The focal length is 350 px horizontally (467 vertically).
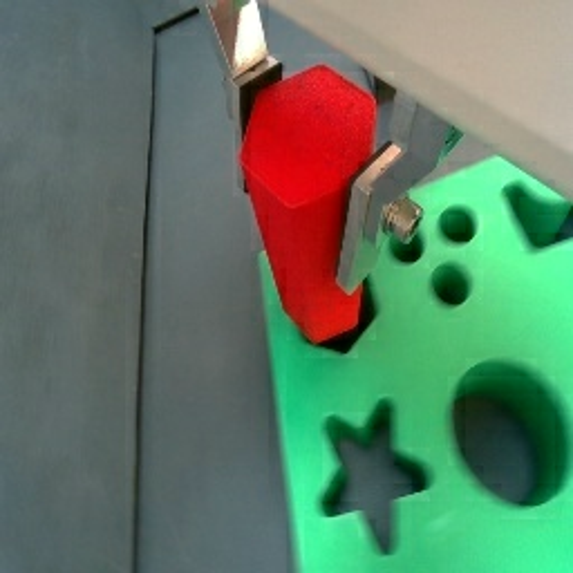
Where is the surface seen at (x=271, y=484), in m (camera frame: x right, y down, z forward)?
(-0.005, 0.099, 0.236)

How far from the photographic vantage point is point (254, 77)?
13.2 cm

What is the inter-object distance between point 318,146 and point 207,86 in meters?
0.34

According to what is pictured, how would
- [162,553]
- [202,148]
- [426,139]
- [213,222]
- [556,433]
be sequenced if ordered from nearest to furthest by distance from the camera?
[426,139] → [556,433] → [162,553] → [213,222] → [202,148]

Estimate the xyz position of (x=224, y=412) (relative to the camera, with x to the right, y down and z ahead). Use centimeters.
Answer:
(-4.1, 7.0, 26.3)

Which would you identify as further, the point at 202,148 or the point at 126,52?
the point at 126,52

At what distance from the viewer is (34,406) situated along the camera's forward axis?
9.27 inches

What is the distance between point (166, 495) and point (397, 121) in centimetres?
24.3

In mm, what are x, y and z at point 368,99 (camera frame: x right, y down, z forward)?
(32, -51, 126)

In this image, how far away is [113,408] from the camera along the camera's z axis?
0.27 meters

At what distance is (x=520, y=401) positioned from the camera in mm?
200

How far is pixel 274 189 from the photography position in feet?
0.39

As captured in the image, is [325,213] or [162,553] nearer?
[325,213]

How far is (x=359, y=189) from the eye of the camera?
0.347ft

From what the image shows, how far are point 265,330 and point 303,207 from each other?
6.72 inches

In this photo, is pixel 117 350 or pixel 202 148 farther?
pixel 202 148

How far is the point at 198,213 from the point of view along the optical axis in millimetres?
342

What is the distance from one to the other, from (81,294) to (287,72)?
0.27 meters

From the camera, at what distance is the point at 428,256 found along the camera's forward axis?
0.21m

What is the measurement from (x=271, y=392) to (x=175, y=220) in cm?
16.9

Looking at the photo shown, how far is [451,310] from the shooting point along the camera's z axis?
197 mm

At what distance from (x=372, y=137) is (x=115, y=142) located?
1.072 ft

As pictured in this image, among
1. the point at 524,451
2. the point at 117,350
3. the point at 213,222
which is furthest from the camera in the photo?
the point at 213,222
